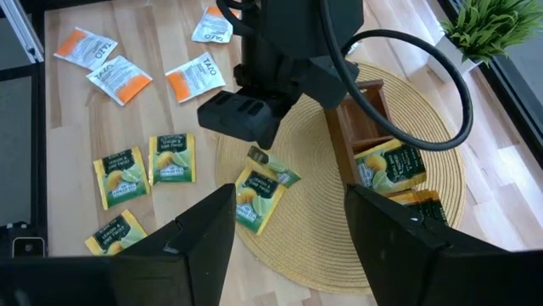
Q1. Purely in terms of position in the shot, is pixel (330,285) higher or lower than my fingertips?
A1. Lower.

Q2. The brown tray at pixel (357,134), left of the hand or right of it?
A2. Right.

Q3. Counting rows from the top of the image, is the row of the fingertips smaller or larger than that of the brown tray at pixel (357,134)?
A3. Larger.

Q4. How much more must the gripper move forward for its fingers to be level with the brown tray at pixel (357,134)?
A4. 0.30 m.

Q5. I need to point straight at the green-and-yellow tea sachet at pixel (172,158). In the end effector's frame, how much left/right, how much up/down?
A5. Left 0.15 m, then down 0.10 m.

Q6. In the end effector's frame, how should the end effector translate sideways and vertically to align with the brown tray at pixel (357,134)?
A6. Right 0.12 m, then down 0.07 m.

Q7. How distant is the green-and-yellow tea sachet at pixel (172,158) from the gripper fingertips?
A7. 0.33 m.

